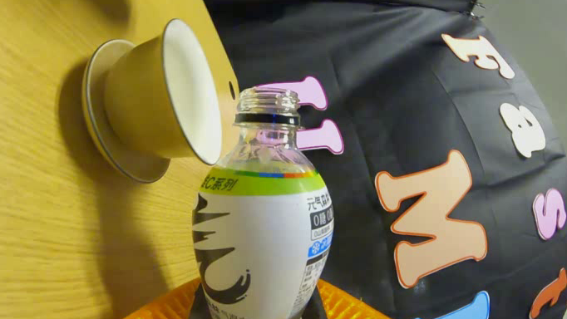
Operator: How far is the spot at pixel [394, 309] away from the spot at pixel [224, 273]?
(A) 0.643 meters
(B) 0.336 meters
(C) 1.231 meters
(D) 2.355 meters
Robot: A
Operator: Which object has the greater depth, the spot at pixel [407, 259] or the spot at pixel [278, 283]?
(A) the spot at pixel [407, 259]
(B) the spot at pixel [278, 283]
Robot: A
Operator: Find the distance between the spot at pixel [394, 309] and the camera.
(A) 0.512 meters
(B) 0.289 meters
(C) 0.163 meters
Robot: A
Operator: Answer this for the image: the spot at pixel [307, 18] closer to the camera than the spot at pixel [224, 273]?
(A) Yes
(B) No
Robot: B
